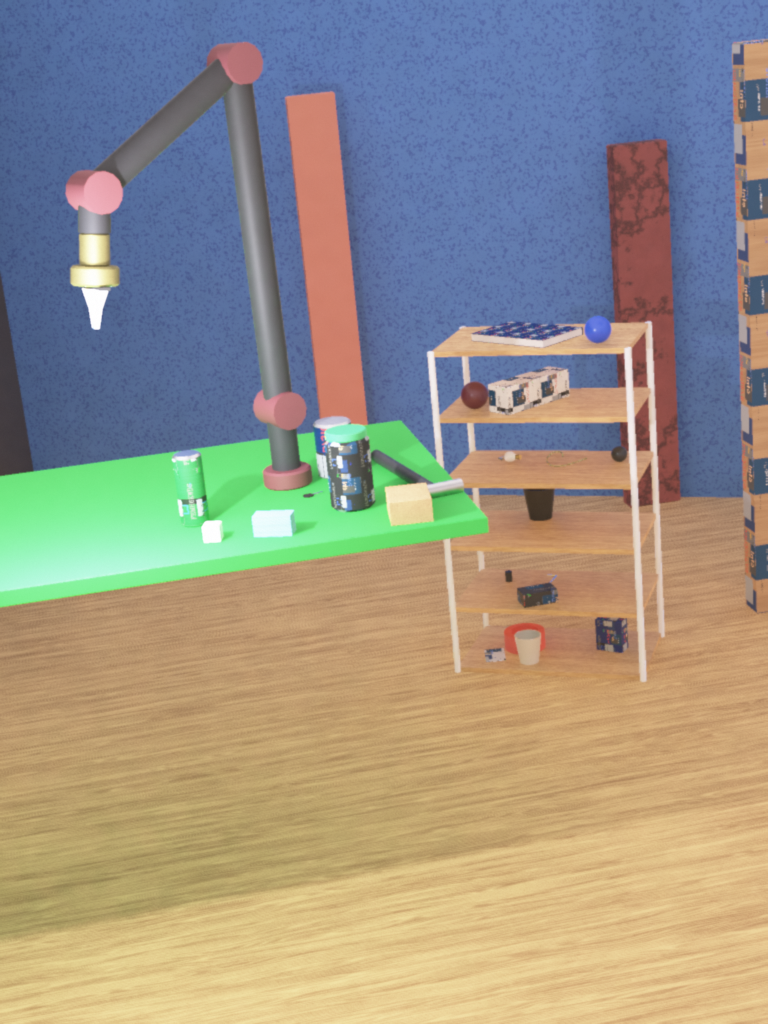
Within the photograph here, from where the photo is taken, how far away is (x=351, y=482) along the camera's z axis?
9.329 feet

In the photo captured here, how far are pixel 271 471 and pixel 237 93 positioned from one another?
0.709 m

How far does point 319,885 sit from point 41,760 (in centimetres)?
102.0

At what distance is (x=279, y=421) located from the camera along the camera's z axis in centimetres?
299.0

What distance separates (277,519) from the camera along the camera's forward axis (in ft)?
9.067

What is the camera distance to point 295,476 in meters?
3.026

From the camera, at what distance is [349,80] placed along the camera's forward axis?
543.0 centimetres

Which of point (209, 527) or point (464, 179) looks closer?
point (209, 527)

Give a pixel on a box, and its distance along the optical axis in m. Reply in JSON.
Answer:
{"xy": [409, 504], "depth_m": 2.758}

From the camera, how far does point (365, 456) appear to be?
9.333ft

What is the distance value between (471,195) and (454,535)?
289.2 cm

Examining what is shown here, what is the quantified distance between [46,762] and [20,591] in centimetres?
143.4

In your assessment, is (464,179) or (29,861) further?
(464,179)

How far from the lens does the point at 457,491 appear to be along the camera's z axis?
2904mm

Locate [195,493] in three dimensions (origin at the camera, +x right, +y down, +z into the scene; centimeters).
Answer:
(-34.0, -3.3, 284.7)

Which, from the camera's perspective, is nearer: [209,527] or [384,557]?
[209,527]

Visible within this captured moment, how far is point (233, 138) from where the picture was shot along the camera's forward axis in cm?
285.1

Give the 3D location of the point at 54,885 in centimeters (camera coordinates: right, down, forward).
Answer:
(-70.8, 80.2, 338.6)
